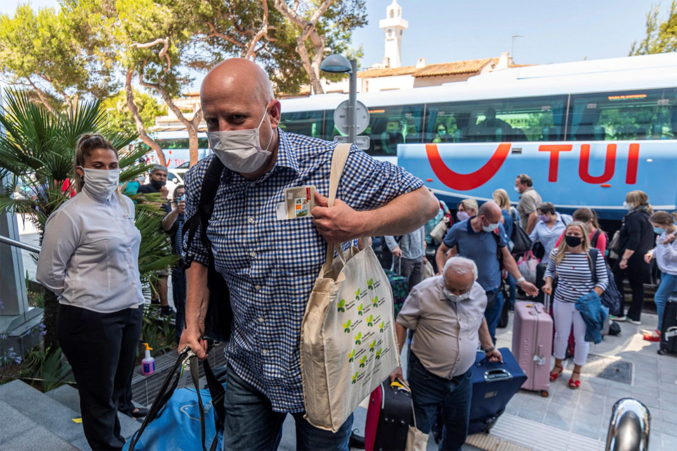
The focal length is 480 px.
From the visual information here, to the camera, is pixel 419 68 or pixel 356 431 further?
pixel 419 68

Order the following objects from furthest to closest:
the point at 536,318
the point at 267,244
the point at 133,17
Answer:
the point at 133,17, the point at 536,318, the point at 267,244

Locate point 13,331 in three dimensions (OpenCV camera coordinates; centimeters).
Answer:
(-283, 92, 421)

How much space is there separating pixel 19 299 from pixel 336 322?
14.0 feet

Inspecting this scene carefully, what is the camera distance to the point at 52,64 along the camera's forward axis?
2172 centimetres

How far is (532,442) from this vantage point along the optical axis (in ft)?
13.0

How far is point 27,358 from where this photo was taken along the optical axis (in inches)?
157

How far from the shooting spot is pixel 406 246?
20.7ft

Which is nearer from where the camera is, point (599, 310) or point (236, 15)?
point (599, 310)

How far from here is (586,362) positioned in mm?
5637

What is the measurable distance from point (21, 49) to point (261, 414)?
25.7 meters

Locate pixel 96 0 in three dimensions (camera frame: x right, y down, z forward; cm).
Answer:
(-990, -920, 1977)

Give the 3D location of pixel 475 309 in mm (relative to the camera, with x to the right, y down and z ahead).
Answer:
(959, 587, 3383)

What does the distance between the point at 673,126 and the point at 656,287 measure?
10.4 ft

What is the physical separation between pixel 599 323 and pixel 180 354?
444 cm

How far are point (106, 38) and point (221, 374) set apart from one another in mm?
21161

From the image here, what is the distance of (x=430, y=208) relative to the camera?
4.96 ft

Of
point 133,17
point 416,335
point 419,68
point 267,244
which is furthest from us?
point 419,68

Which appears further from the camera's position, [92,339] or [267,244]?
[92,339]

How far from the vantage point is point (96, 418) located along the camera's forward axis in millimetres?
2652

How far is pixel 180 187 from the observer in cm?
669

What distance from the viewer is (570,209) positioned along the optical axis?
1020 cm

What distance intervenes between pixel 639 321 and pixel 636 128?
4514mm
